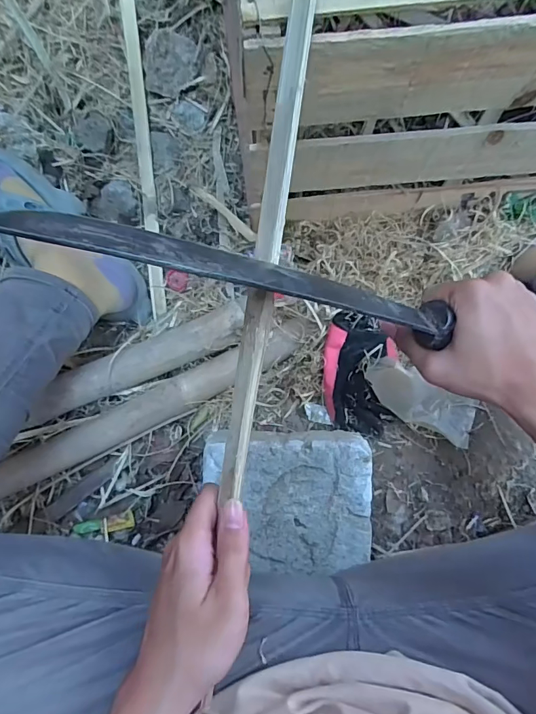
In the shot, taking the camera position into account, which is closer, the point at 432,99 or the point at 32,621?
the point at 32,621

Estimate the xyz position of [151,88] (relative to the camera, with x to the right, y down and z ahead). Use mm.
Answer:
(-173, -399, 662)

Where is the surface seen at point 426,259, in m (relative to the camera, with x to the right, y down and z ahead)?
(0.208, -0.127, 0.574)

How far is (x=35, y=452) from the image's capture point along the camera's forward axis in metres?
0.569

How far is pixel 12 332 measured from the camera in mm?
450

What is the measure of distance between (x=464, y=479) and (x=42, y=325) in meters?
0.569

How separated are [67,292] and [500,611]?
52.0 cm

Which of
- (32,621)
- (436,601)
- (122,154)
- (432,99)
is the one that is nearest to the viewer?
(32,621)

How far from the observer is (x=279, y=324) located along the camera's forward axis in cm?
59.5

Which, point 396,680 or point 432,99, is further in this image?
point 432,99

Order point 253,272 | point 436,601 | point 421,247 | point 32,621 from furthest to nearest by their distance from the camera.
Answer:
point 421,247
point 436,601
point 32,621
point 253,272

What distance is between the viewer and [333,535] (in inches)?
19.27

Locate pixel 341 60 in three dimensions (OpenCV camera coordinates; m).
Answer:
(0.053, -0.216, 0.324)

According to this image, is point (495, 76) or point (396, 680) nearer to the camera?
point (396, 680)

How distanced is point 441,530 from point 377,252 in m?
0.389

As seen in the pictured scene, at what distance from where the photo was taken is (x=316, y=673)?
30.4 cm

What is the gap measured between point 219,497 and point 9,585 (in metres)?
0.153

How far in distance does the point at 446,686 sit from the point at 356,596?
0.086m

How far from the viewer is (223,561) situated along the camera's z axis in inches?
10.72

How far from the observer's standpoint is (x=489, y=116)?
662 millimetres

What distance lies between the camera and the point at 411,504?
1.943 ft

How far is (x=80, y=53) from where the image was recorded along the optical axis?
0.668m

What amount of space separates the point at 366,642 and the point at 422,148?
0.456 metres
